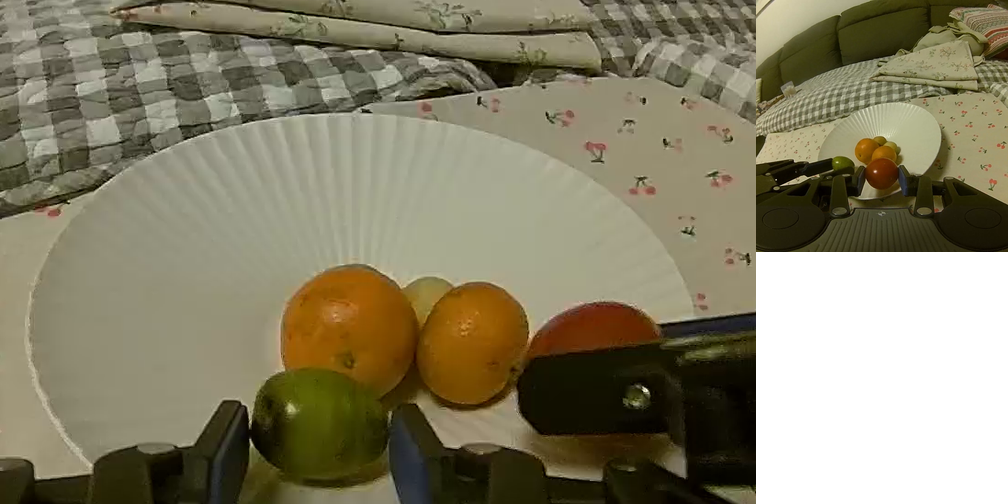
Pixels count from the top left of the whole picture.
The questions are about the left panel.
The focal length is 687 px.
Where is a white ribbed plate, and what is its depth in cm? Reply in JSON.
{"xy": [238, 228], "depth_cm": 26.5}
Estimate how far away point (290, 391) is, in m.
0.149
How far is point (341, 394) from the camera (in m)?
0.149
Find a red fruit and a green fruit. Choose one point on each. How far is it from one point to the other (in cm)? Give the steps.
Red fruit: at (593, 329), depth ~ 16.0 cm
Green fruit: at (320, 426), depth ~ 14.5 cm
Offset across the image ~ 7.0 cm
Depth offset = 16.0 - 14.5 = 1.5 cm
Distance = sqrt(offset across the image**2 + depth offset**2) = sqrt(7.0**2 + 1.5**2) = 7.2 cm
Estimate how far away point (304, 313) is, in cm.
20.1
